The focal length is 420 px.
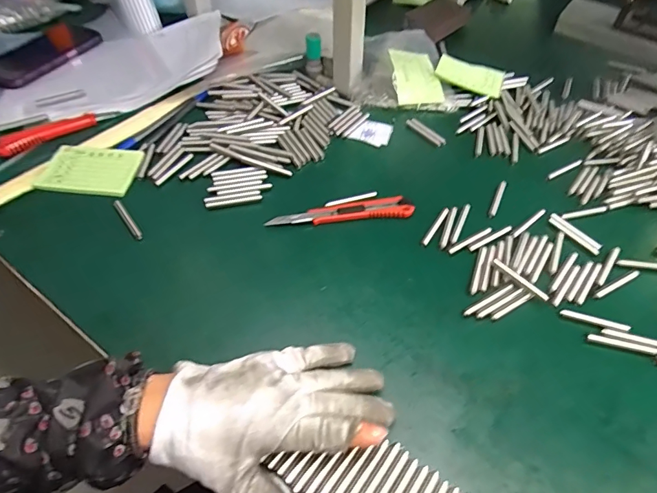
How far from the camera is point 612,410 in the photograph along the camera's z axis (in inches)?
12.51

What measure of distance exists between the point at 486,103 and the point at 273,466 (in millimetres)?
527

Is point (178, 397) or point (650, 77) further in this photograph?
point (650, 77)

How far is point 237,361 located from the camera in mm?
319

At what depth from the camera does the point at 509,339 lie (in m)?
0.358

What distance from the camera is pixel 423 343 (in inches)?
14.04

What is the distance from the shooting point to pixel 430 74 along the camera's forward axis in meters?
0.602

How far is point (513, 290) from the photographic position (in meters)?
0.385

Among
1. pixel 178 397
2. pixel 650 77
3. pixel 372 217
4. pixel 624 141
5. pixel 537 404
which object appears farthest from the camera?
pixel 650 77

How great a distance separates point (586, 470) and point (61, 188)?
56.1cm

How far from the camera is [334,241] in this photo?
428 millimetres

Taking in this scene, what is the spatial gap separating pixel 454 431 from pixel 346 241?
201mm

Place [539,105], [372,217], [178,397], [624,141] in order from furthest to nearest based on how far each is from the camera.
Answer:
[539,105] > [624,141] > [372,217] > [178,397]

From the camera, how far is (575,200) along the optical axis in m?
0.466

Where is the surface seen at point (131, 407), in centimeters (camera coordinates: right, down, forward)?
(-12.5, 10.3, 27.6)

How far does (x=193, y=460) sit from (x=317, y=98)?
0.467m

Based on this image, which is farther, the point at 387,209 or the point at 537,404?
the point at 387,209

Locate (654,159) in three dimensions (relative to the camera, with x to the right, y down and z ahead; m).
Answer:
(0.400, -0.107, 0.491)

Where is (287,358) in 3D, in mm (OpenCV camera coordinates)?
(-31, 87, 326)

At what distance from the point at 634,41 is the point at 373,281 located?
0.680 metres

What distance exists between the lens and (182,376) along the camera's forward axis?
0.297m

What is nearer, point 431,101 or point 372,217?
point 372,217

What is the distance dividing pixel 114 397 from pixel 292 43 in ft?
2.094
